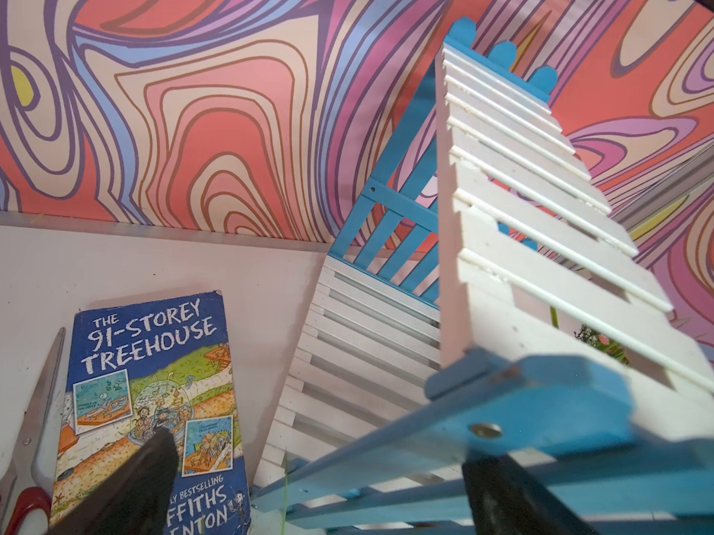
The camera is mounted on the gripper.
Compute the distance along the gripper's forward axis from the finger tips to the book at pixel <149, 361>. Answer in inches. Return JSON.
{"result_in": 6.0}

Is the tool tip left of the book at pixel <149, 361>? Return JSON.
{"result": false}

